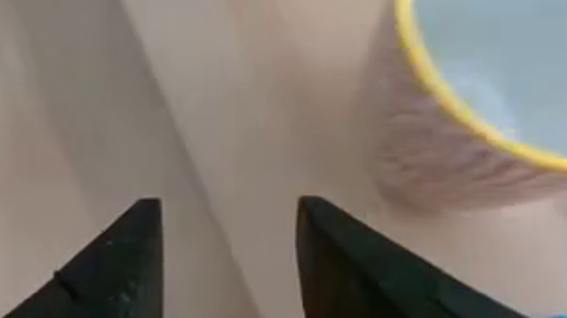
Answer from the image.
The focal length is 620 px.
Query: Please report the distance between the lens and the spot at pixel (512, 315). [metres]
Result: Looks like 0.073 m.
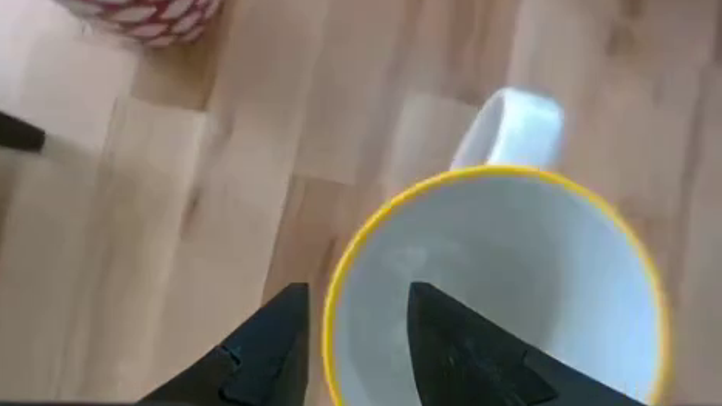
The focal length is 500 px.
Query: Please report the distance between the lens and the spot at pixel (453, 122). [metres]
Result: Looks like 0.237 m.
